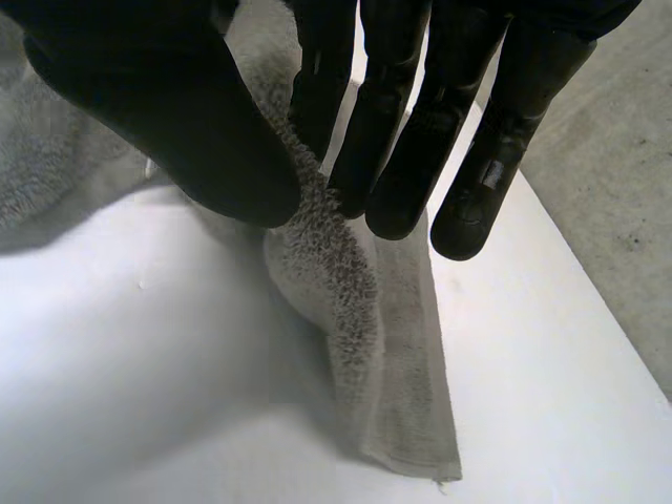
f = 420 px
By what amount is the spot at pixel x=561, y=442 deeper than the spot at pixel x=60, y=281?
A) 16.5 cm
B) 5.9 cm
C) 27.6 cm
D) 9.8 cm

A

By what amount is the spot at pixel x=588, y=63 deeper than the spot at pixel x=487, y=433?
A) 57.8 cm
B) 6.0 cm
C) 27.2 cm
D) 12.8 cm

C

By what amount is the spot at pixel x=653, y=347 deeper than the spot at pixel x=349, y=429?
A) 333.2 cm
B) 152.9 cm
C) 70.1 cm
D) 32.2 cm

D

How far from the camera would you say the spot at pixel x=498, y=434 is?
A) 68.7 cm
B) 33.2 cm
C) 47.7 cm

B

